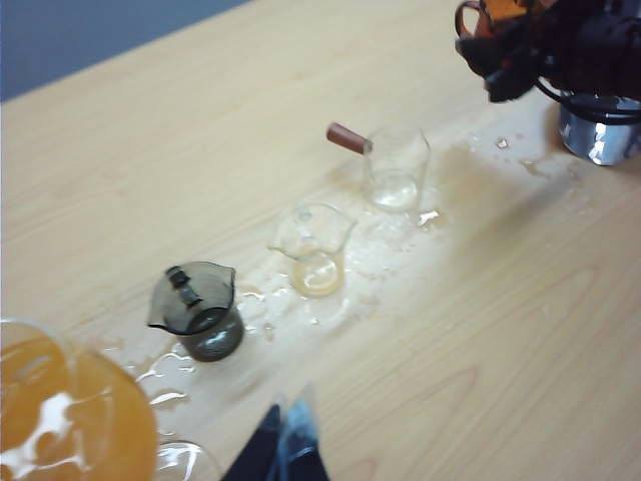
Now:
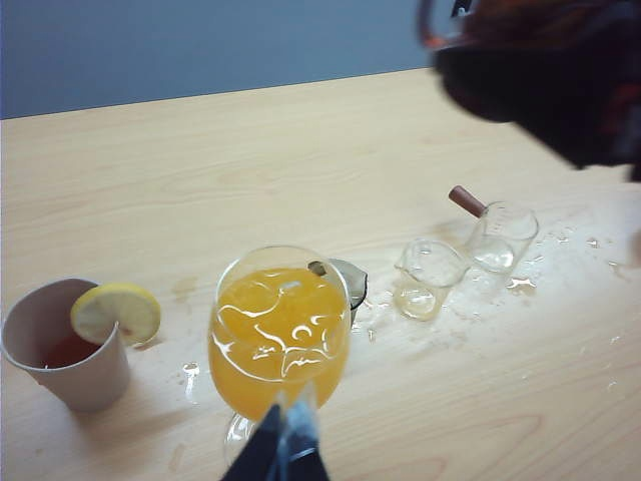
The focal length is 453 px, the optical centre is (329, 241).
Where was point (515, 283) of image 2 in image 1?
[423, 218]
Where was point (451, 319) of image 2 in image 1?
[358, 283]
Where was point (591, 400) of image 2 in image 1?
[527, 331]
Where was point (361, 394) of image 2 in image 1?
[266, 410]
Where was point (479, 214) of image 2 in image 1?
[362, 151]
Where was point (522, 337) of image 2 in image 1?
[440, 280]
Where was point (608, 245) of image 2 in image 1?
[519, 141]
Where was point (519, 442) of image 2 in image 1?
[455, 407]
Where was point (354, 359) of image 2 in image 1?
[252, 369]
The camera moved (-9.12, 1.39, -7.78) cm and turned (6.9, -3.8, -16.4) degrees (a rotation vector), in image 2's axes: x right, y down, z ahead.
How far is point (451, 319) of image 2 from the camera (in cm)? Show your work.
Match in image 1: (358, 283)
Lens distortion: small
With the camera's turn undone = (358, 283) rotated by (-6.9, 3.8, 16.4) degrees = (368, 350)
Disparity in x = 368 - 451 = -83 px
Pixels from centre = 368 - 329 = 39 px
Depth = (focal length × move right - pixels from centre × move ahead) / disparity = (453 × (-9.12) - 39 × (-7.78)) / (-83) = (-4131.36 - (-303.42)) / (-83) = -3827.94 / (-83) = 46.1 cm
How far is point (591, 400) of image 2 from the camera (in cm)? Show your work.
Match in image 1: (527, 331)
Lens distortion: small
With the camera's turn undone = (527, 331) rotated by (-6.9, 3.8, 16.4) degrees = (528, 454)
Disparity in x = 528 - 591 = -63 px
Pixels from centre = 528 - 329 = 199 px
Depth = (focal length × move right - pixels from centre × move ahead) / disparity = (453 × (-9.12) - 199 × (-7.78)) / (-63) = (-4131.36 - (-1548.22)) / (-63) = -2583.14 / (-63) = 41.0 cm
